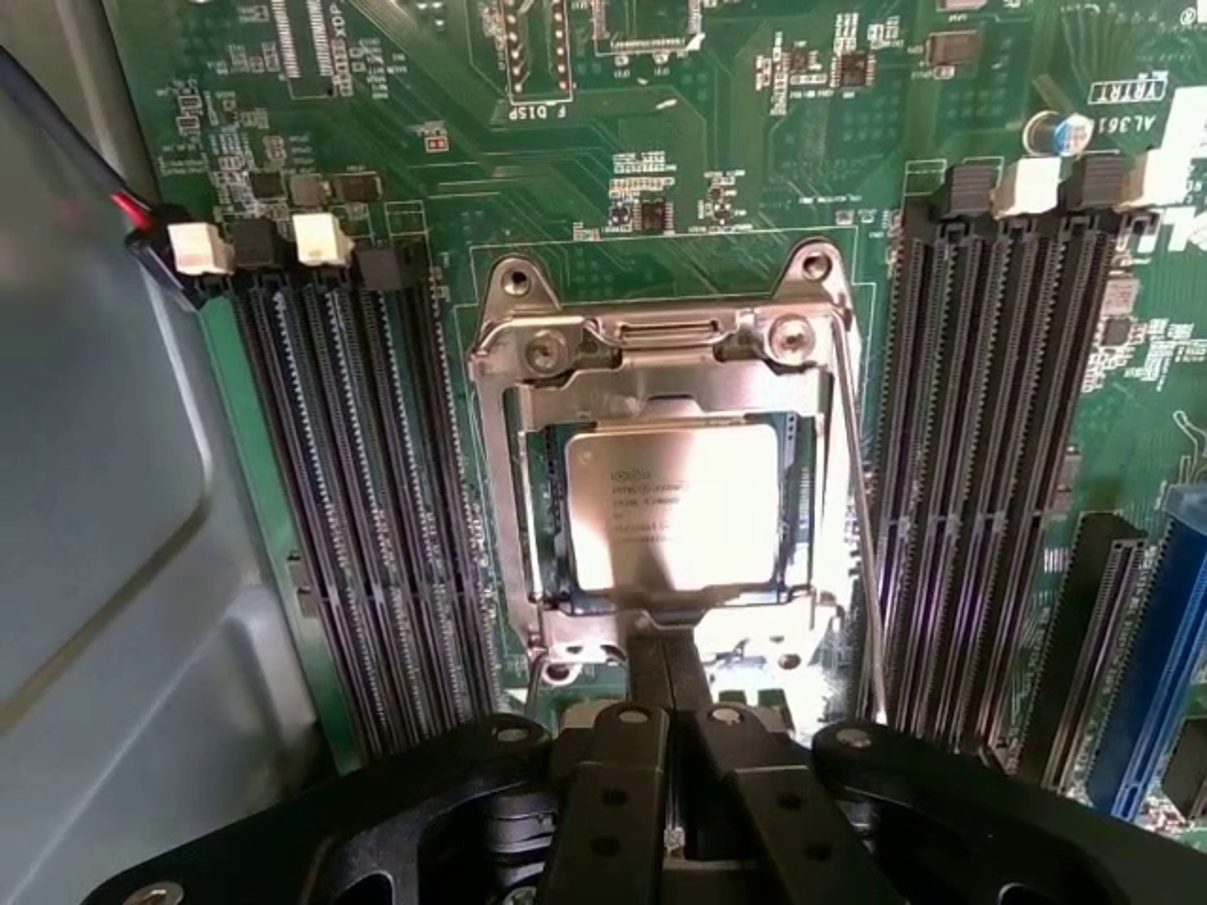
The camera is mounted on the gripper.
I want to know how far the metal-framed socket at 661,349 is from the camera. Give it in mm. 142 mm
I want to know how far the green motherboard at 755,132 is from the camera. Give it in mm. 129 mm
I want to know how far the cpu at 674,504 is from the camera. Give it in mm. 153 mm
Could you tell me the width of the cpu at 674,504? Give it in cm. 4.5 cm
